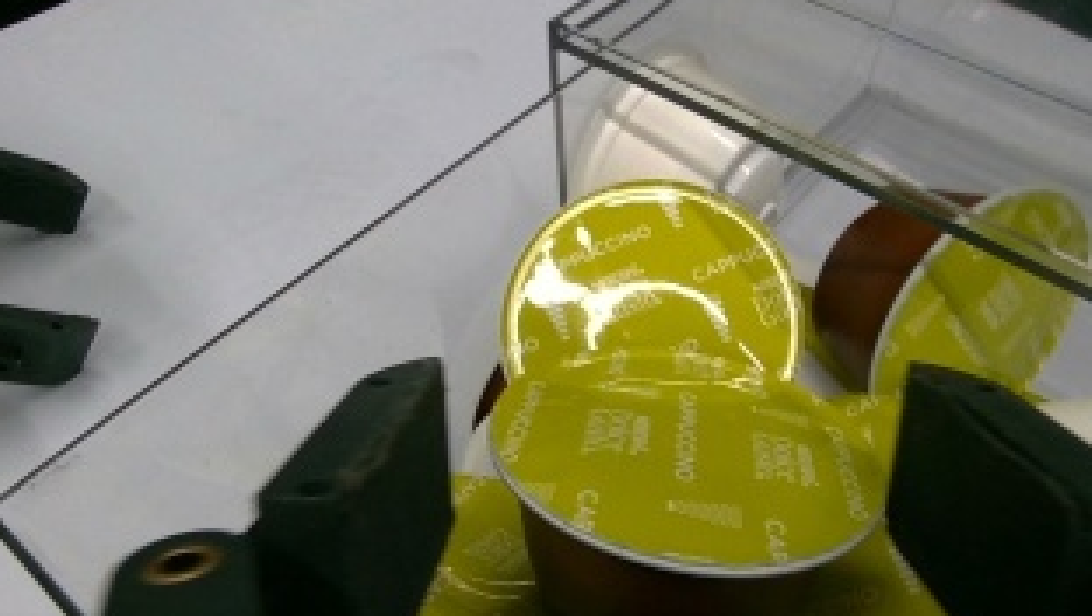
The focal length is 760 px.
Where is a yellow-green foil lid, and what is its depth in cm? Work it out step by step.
Position in the image: (652, 271)
Opposite edges: (512, 278), (792, 278)
Size in the image = 792 − 512 = 280 px
Physical size ≈ 4.8 cm
Depth = focal length × physical size ÷ size in the image = 760 × 4.8 ÷ 280 = 13.0 cm
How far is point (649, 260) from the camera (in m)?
0.132
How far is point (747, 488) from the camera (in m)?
0.092
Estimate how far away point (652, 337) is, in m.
0.132
